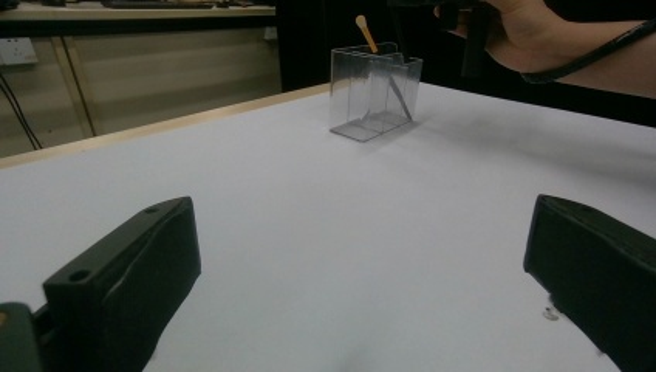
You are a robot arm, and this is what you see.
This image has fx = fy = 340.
How far does the spot at column 389, row 341 sit from the wooden-handled brush at column 365, row 33, in inches? Round it.
Approx. 15 inches
Where along the depth axis is the wooden-handled brush at column 365, row 33, counting from the camera, in inches? Round it.
Approx. 17 inches
Nearer to camera: the spot at column 101, row 41, or the spot at column 469, row 309?
The spot at column 469, row 309
What's the length of the vector from the spot at column 276, row 234 to the organizer at column 375, row 93, in inches? Round it.
Approx. 9 inches
Give the depth of the organizer at column 375, row 93 relative to the camera. Report lengths in inches. Round it.
Approx. 15 inches
Of the spot at column 625, row 290 and the spot at column 311, row 282, which has the smaller depth?
The spot at column 625, row 290
please estimate depth for the spot at column 389, row 341
Report lengths in inches. Round it.
Approx. 7 inches
